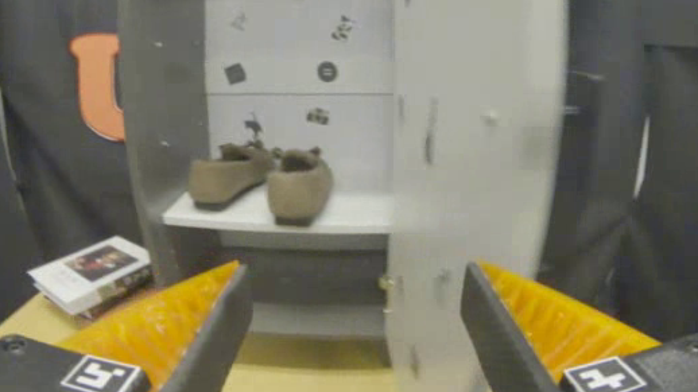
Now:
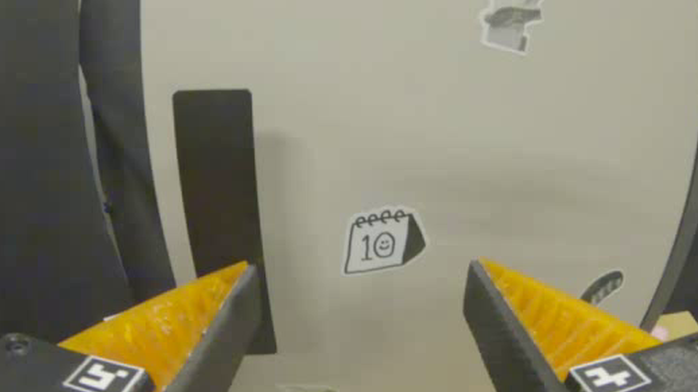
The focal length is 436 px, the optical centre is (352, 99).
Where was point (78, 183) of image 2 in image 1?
out of view
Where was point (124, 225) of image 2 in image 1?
[33, 202]
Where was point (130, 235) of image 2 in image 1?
[40, 211]
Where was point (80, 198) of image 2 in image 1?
out of view
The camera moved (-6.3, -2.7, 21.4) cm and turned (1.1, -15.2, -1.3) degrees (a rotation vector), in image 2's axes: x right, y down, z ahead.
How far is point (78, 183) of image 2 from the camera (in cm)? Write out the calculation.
In image 1: out of view, so can't triangulate
Depth: about 91.6 cm
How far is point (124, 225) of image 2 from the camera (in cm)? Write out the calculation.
In image 1: (33, 202)
Lens distortion: too large to triangulate
Depth: about 98.0 cm
